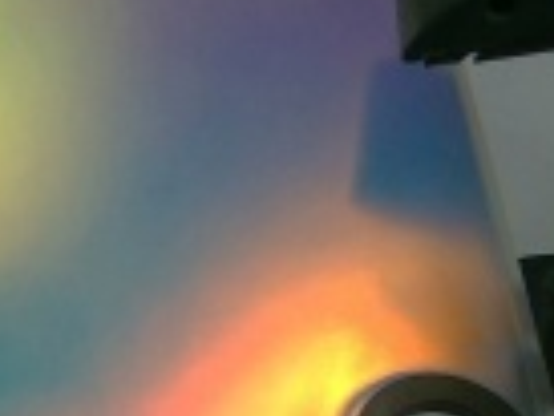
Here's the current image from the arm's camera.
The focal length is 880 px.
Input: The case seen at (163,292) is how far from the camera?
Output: 3.6 inches.
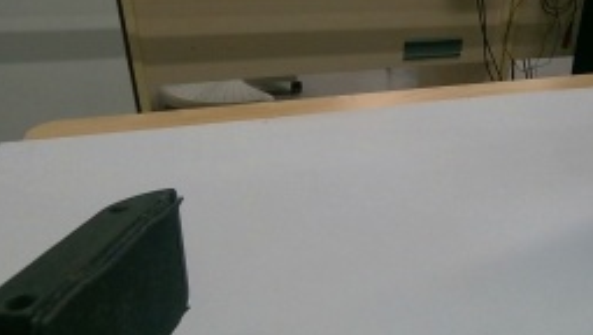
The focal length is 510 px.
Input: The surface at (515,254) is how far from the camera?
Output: 10.5 inches.
